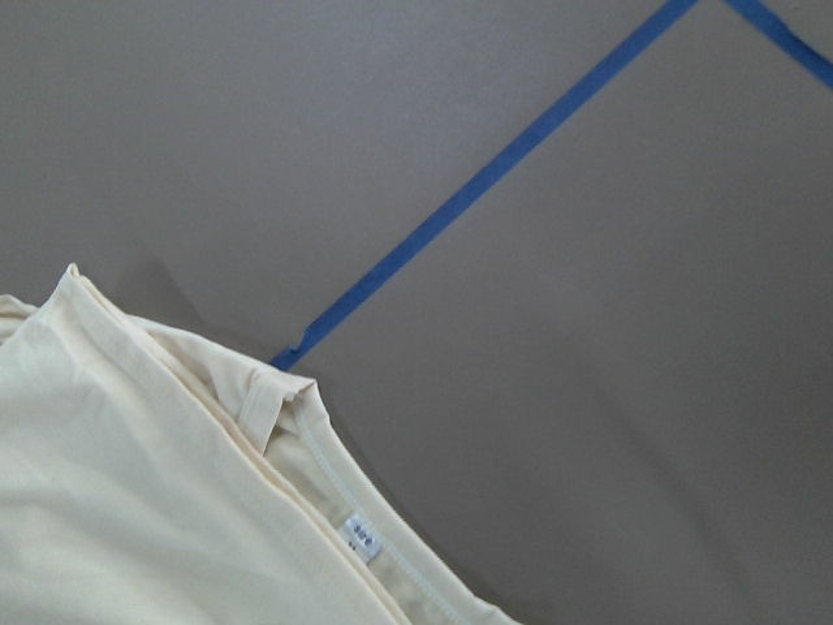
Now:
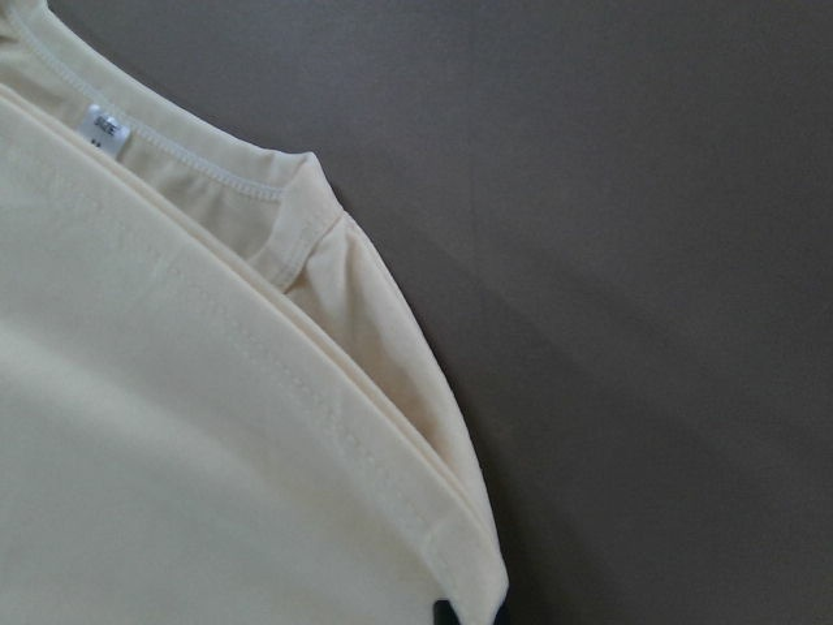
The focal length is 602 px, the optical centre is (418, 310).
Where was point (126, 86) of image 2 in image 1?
[384, 512]
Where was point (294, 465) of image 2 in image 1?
out of view
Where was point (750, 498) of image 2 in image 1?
out of view
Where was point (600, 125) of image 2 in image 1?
out of view
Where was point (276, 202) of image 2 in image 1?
out of view
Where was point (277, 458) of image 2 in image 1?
out of view
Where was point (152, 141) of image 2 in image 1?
[400, 565]
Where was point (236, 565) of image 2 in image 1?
out of view
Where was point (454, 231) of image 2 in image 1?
out of view
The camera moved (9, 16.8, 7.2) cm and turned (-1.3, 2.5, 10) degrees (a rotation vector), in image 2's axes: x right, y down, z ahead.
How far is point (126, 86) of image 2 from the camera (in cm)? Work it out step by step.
In image 1: (384, 512)
Lens distortion: small
Corrected for the turn = (384, 512) rotated by (1.3, -2.5, -10) degrees = (392, 502)
Disparity in y = 502 - 86 = 416 px
Pixels from centre = 502 - 310 = 192 px
Depth = (focal length * move down - pixels from centre * move ahead) / disparity = (602 * 16.8 - 192 * 7.2) / 416 = (10113.6 - 1382.4) / 416 = 8731.2 / 416 = 21.0 cm
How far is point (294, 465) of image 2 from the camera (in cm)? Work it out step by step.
In image 1: out of view, so can't triangulate
Estimated depth ≈ 17.9 cm
